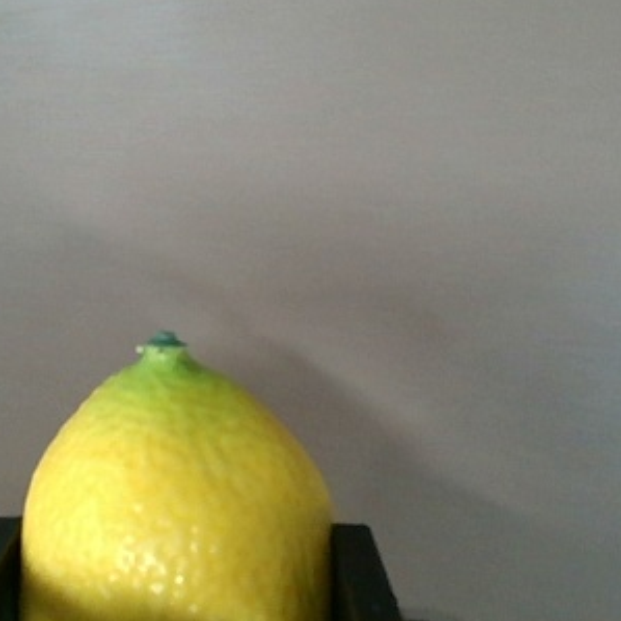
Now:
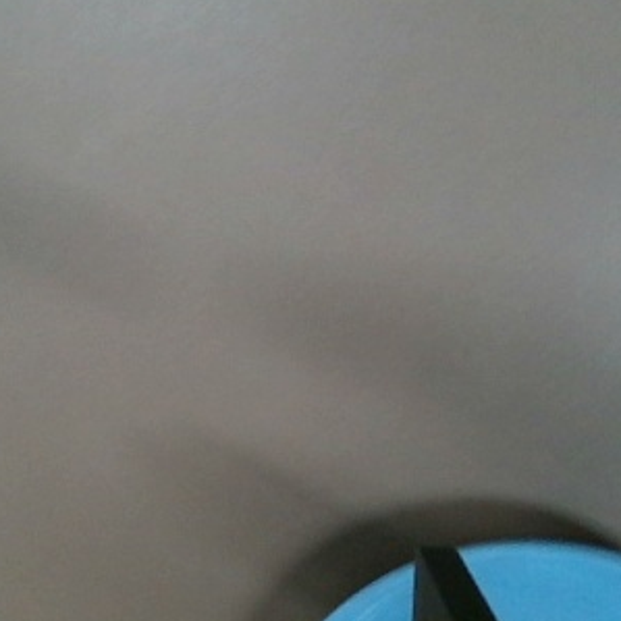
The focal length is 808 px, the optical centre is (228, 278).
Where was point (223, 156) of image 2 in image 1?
out of view
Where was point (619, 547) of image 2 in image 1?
out of view
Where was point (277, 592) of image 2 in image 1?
out of view
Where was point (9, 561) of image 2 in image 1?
out of view
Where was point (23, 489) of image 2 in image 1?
out of view
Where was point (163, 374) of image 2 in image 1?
out of view
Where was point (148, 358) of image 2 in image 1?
out of view
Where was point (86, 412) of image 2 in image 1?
out of view
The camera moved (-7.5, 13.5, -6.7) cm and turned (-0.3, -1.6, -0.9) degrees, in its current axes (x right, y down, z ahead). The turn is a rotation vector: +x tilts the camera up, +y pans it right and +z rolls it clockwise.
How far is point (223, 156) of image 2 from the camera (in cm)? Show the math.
Same point in image 1: out of view, so can't triangulate
Estimated depth: about 29.6 cm
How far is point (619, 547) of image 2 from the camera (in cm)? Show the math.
Same point in image 1: out of view, so can't triangulate
Estimated depth: about 30.6 cm
